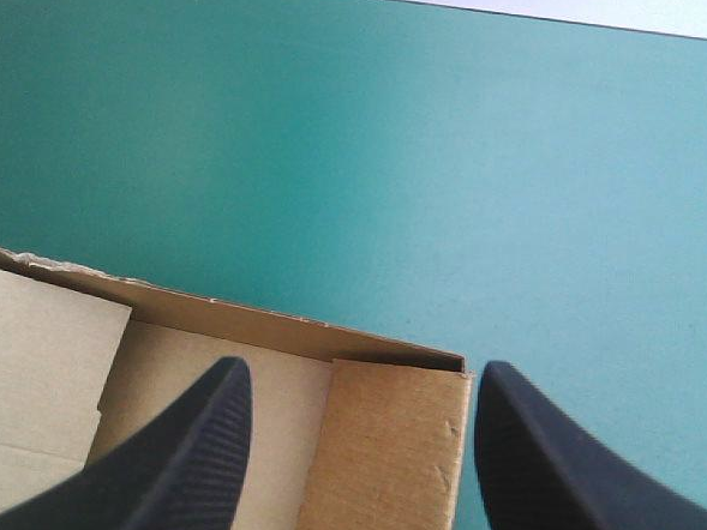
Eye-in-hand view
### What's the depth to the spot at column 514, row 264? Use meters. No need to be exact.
0.39 m

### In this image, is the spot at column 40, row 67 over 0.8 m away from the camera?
No

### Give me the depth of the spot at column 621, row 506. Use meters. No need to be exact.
0.07 m

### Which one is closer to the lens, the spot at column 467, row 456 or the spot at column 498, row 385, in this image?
The spot at column 498, row 385

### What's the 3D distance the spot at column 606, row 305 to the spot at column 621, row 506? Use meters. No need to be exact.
0.33 m

